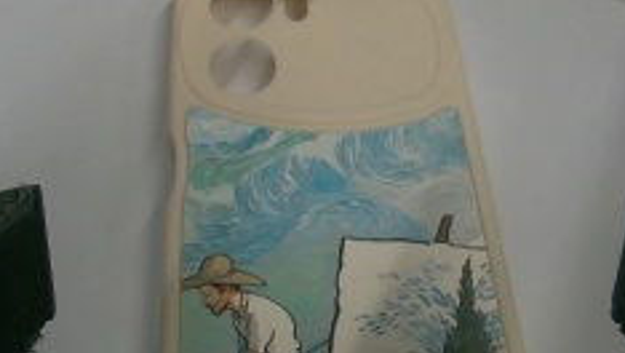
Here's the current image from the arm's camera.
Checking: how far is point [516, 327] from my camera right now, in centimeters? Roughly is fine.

Approx. 14 cm.

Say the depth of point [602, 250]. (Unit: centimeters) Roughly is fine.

Approx. 16 cm.

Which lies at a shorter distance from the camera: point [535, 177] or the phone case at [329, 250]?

The phone case at [329, 250].

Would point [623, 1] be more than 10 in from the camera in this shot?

No.

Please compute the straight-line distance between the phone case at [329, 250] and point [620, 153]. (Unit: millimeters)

Approx. 96 mm.

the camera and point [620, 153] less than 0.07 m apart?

No.

